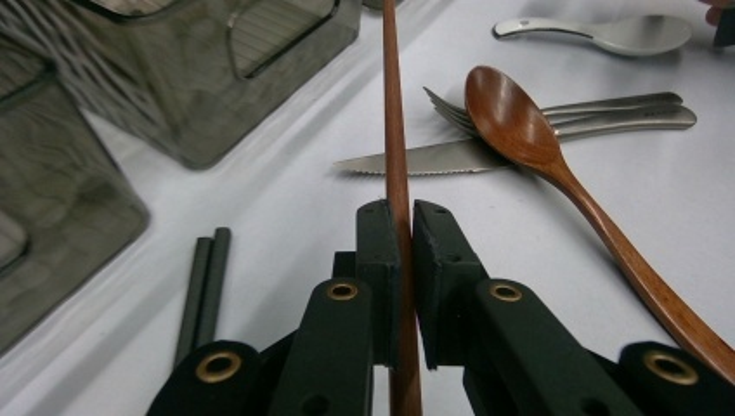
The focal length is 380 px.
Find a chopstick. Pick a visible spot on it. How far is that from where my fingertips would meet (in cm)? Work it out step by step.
Where the fingertips would meet: at (399, 232), depth ≈ 11.4 cm
Chopstick: at (198, 330), depth ≈ 14.0 cm
Ahead = object depth − fingertip depth = 14.0 − 11.4 = 2.6 cm
Right of the fingertips ≈ -7.3 cm
Down from the fingertips ≈ 3.8 cm
Total distance = √(ahead² + right² + down²) = √(2.6² + (-7.3)² + 3.8²) = 8.6 cm
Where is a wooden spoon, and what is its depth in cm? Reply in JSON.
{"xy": [512, 123], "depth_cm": 19.4}
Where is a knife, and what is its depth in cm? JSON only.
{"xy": [463, 156], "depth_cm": 19.6}
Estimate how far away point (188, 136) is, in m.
0.163
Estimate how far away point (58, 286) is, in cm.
13.6
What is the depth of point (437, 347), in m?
0.077
